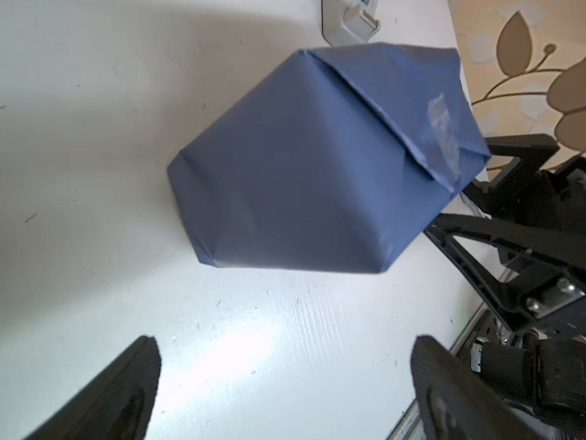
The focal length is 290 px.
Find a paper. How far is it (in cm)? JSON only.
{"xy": [313, 173], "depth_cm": 10.0}
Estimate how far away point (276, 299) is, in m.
0.227
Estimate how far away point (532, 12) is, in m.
0.544
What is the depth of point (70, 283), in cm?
15.1
